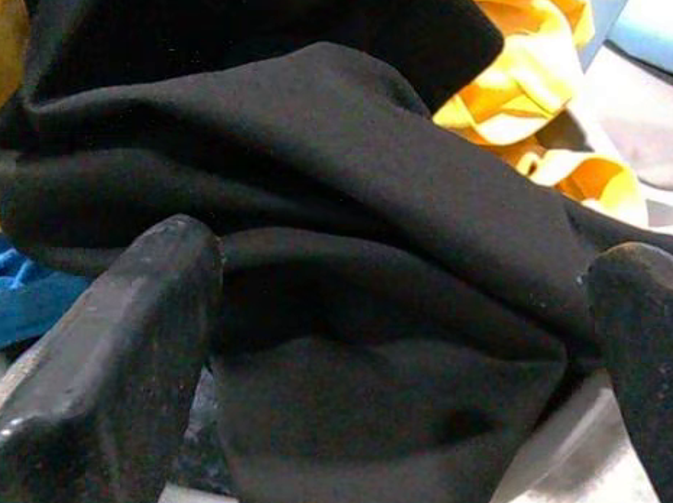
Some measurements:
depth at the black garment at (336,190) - 0.154 m
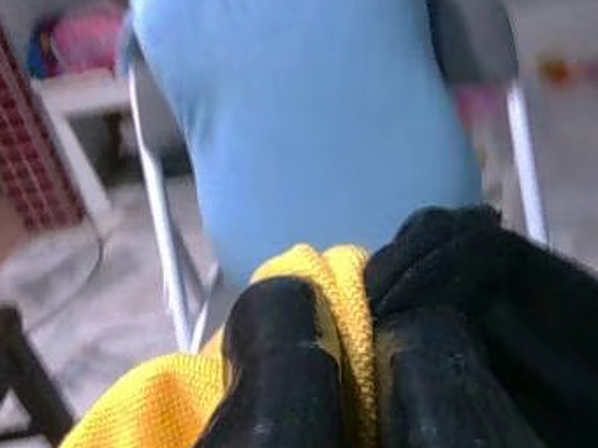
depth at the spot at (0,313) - 0.894 m
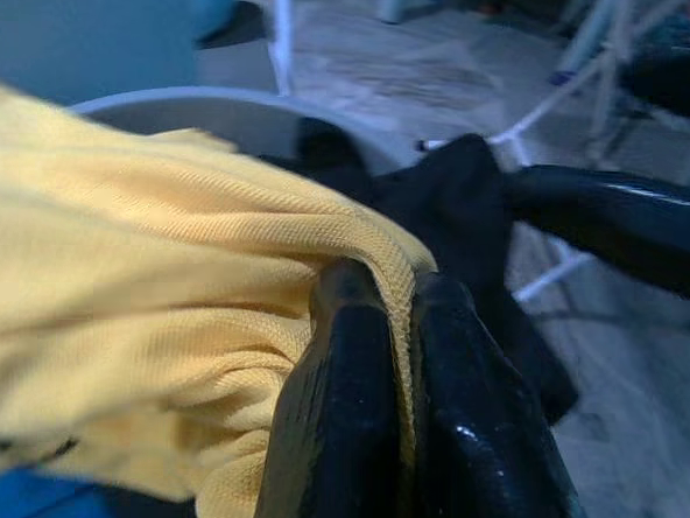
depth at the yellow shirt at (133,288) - 0.097 m
